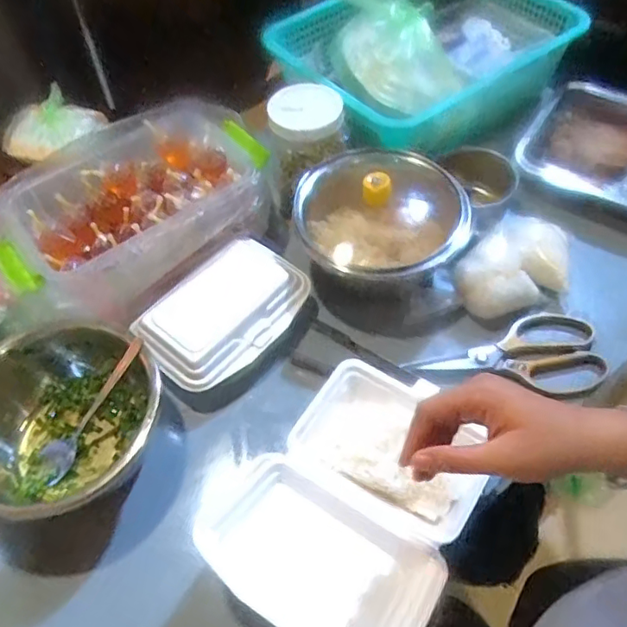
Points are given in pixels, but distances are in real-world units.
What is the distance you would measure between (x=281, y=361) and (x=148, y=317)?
148 millimetres

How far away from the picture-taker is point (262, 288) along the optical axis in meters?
0.63

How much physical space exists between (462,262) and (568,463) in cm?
30.8

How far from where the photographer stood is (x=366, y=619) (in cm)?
44.6

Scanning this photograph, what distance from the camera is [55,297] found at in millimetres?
594

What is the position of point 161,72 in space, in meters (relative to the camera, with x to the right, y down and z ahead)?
(-0.479, -0.755, 1.818)

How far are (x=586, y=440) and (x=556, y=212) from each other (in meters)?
0.46

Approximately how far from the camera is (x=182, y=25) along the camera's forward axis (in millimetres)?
1592

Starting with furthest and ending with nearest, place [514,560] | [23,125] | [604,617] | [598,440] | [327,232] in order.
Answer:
[23,125] → [514,560] → [327,232] → [598,440] → [604,617]

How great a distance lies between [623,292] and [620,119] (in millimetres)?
300

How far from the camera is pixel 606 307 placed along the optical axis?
2.174ft

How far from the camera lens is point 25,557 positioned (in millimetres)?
532

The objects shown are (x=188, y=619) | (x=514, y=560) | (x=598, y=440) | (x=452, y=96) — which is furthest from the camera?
(x=514, y=560)

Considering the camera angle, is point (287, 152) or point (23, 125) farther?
point (23, 125)

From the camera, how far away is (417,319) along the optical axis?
64.9 cm

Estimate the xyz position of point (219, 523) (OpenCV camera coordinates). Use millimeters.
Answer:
(-78, 174, 479)

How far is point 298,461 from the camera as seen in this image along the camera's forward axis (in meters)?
0.54

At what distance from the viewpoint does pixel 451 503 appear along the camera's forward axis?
1.704 ft

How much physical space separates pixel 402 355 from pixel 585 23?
1.678 ft

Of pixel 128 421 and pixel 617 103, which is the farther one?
pixel 617 103

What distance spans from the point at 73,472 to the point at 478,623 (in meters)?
0.97

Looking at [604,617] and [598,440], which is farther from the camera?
[598,440]

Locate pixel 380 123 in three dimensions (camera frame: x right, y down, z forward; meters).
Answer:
(0.082, -0.233, 0.707)
